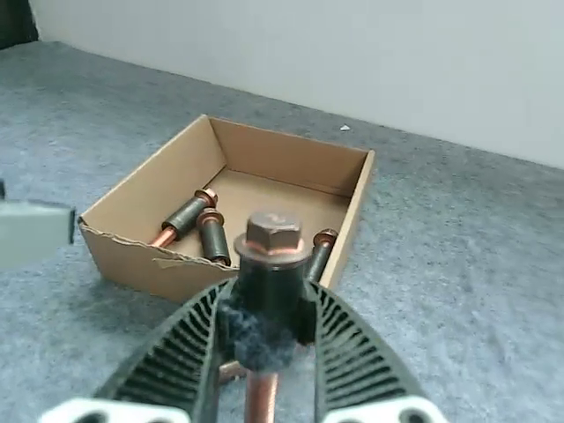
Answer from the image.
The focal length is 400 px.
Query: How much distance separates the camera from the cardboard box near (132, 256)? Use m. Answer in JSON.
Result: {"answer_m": 0.24}
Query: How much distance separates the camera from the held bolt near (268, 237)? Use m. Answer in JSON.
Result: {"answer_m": 0.10}
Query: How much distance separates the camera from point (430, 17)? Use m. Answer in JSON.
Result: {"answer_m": 0.38}
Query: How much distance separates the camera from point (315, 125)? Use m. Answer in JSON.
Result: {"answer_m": 0.46}
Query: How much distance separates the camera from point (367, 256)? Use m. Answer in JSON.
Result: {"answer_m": 0.30}
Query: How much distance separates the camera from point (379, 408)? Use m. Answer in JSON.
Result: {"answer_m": 0.07}
